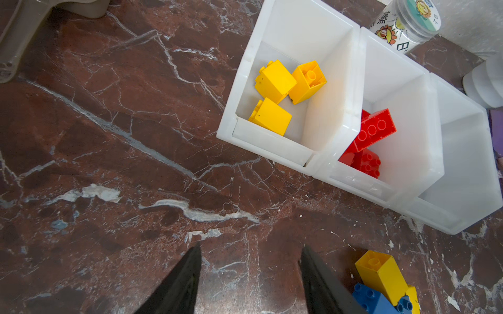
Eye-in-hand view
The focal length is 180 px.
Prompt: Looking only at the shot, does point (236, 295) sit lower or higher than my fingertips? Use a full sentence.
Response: Point (236, 295) is lower in the shot.

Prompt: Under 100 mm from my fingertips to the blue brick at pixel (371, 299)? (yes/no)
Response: No

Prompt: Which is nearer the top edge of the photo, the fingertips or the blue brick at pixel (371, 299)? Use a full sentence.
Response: The fingertips are nearer the top of the photo than the blue brick at pixel (371, 299).

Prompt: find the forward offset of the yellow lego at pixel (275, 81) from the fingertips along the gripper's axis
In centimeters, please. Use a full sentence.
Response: Along the tool axis, the yellow lego at pixel (275, 81) sits beyond the tool tip by 17.2 cm.

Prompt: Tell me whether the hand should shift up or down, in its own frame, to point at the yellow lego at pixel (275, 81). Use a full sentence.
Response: For pointing at the yellow lego at pixel (275, 81), the required vertical shift in the tool frame is up.

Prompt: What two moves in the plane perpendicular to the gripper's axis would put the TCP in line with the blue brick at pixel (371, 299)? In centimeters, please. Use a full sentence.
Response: Aligning the claw with the blue brick at pixel (371, 299) in the end effector's frame takes 13.6 cm right and 13.6 cm down.

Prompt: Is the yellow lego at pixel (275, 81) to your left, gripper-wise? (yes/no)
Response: No

